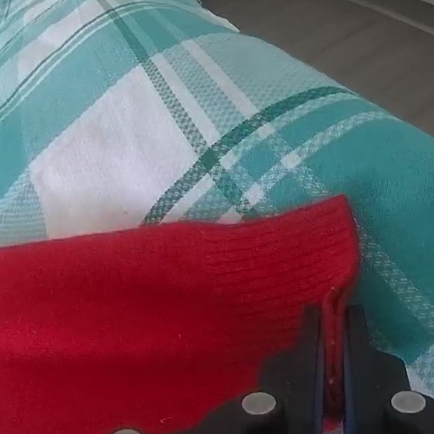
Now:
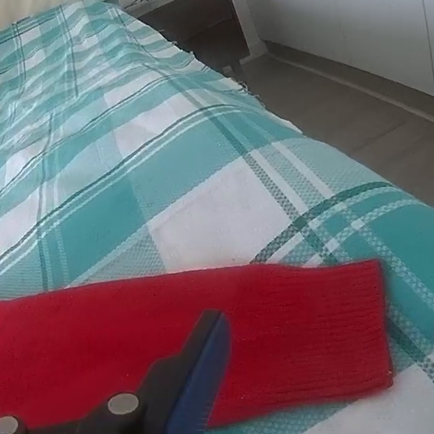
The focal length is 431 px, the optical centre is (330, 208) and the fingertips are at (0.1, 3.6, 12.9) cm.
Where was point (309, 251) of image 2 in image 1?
[221, 204]
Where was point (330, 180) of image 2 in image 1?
[253, 89]
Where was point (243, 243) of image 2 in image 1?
[136, 191]
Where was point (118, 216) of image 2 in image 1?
[5, 159]
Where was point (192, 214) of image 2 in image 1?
[78, 151]
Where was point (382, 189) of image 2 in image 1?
[329, 98]
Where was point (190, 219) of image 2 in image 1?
[75, 158]
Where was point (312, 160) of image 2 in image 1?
[231, 61]
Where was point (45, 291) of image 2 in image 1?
out of view
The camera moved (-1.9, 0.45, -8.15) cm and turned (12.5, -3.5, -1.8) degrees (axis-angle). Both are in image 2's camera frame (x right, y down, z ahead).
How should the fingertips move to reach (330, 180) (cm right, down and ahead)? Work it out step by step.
Match in image 1: (253, 89)
Lens distortion: small
Without the rotation = (253, 89) rotated by (-12.5, 3.5, 1.8) degrees = (284, 185)
Parallax in x = 284 - 330 = -46 px
Pixels from centre = 284 - 330 = -46 px
Depth = (focal length * move right - pixels from centre * move ahead) / parallax = (431 * (-1.9) - (-46) * (-8.15)) / (-46) = (-818.9 - 374.9) / (-46) = -1193.8 / (-46) = 26.0 cm
Right of the camera = (x - centre x) * depth / focal length = (330 - 330) * 26.0 / 431 = 0.0 cm
Down from the camera = (y - centre y) * depth / focal length = (180 - 208) * 26.0 / 431 = -1.7 cm
From the fingertips = (right, down, depth) - fingertips = (0.0, -1.7, 26.0) - (0.1, 3.6, 12.9) = (-0.1, -5.3, 13.1) cm
Between the fingers? no
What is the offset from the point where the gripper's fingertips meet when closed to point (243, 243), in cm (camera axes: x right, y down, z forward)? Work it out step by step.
Match in image 1: (136, 191)
Lens distortion: too large to triangulate
Depth by eye ~ 24.1 cm
Right of the camera = (x - centre x) * depth / focal length = (243 - 330) * 24.1 / 431 = -4.9 cm
Down from the camera = (y - centre y) * depth / focal length = (243 - 208) * 24.1 / 431 = 2.0 cm
From the fingertips = (right, down, depth) - fingertips = (-4.9, 2.0, 24.1) - (0.1, 3.6, 12.9) = (-5.0, -1.6, 11.2) cm
Between the fingers? no
